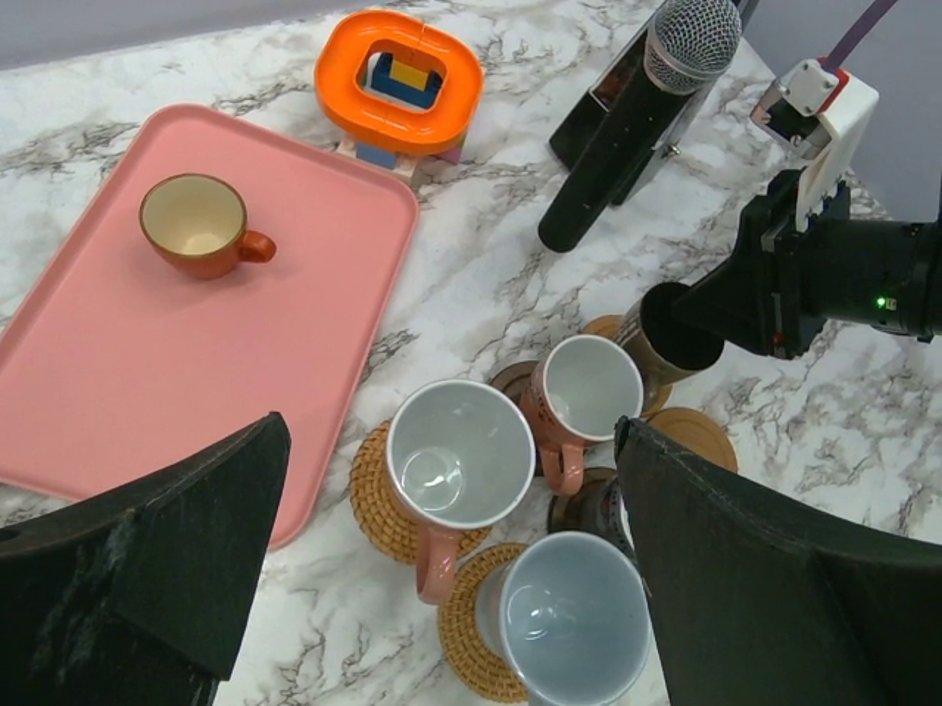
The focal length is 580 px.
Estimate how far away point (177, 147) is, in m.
0.449
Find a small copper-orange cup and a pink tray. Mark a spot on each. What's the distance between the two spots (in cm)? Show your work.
Small copper-orange cup: pixel (195, 216), depth ≈ 37.6 cm
Pink tray: pixel (136, 361), depth ≈ 38.5 cm
Gap across the image ≈ 10.5 cm
Depth gap = 38.5 - 37.6 = 0.9 cm
Total distance = sqrt(gap across the image^2 + depth gap^2) = sqrt(10.5^2 + 0.9^2) = 10.5 cm
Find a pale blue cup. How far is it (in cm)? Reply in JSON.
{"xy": [561, 611], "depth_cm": 35.7}
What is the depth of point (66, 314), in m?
0.384
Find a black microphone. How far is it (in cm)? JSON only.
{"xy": [685, 52], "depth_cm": 31.6}
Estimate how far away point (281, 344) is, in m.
0.414
